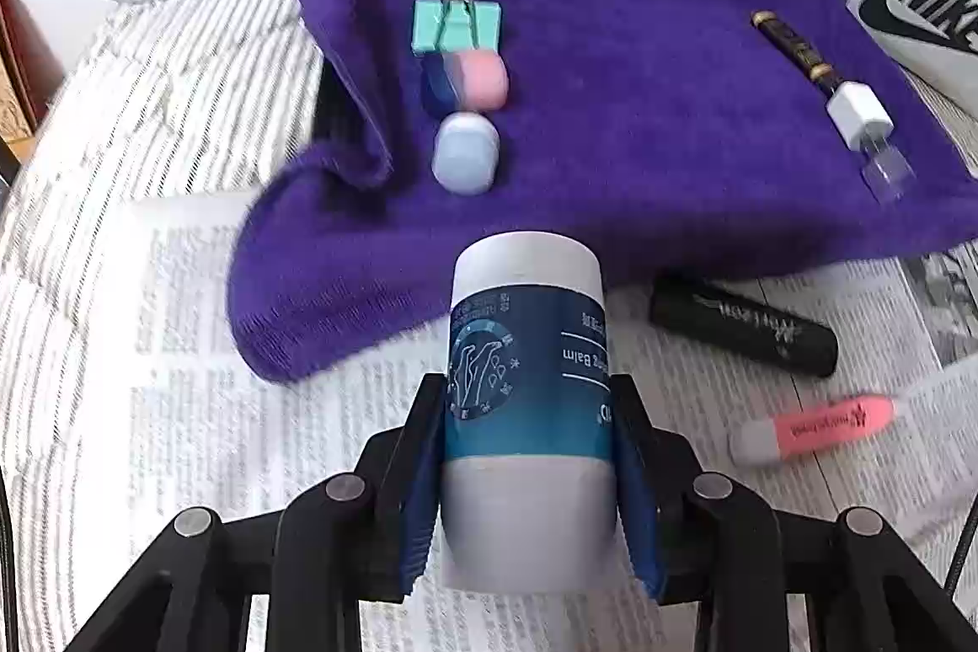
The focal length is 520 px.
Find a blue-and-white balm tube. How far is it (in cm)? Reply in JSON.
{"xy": [526, 414], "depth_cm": 9.2}
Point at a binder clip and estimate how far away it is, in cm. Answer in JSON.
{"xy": [456, 21], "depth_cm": 23.2}
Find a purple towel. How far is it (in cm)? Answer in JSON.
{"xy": [661, 109], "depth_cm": 23.8}
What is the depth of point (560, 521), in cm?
8.6
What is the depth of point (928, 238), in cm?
20.5
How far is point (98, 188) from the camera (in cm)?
18.4
